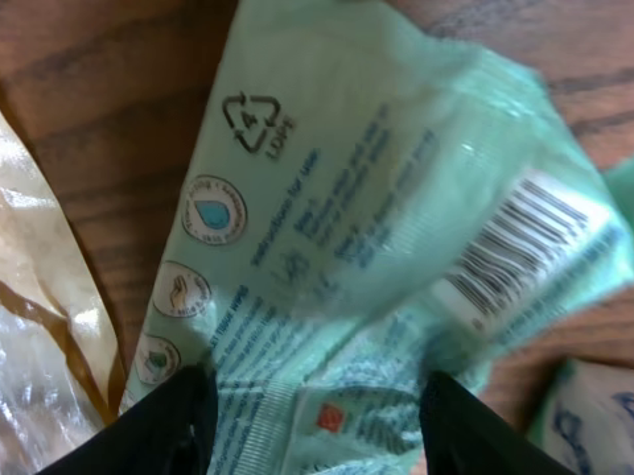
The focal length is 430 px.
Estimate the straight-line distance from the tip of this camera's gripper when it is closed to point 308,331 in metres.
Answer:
0.017

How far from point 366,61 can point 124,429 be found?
69mm

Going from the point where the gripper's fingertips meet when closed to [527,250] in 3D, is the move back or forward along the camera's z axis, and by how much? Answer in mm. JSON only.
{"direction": "back", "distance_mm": 19}

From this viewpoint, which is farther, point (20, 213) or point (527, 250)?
point (20, 213)

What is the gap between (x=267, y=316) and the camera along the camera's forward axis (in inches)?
3.34

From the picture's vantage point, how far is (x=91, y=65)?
0.281 ft

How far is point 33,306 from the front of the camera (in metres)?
0.110

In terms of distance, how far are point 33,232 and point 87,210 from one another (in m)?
0.016

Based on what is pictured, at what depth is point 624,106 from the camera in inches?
3.26

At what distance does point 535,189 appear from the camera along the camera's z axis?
72 millimetres

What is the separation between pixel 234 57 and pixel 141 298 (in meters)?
0.071

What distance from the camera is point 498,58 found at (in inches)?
3.10

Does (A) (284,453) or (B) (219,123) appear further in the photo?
(A) (284,453)

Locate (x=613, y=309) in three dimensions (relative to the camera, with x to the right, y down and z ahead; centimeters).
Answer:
(7.3, 1.8, 10.5)

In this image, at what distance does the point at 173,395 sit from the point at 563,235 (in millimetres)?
75

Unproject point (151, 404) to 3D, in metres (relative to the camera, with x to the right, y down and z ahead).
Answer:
(-0.029, 0.029, 0.073)

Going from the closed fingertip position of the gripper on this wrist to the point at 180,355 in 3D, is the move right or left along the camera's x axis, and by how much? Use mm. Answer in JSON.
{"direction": "left", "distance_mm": 27}

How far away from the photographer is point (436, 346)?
88 millimetres

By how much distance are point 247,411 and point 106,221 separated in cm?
5.6

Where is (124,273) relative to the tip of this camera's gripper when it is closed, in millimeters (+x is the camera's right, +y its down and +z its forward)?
(-48, -25, 14)

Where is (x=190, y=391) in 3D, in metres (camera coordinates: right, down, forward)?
(-0.025, 0.030, 0.084)

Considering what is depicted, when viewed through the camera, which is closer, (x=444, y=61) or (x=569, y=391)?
(x=444, y=61)

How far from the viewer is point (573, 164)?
0.073m

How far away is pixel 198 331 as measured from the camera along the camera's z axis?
0.087m

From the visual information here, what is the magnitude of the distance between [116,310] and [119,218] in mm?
29
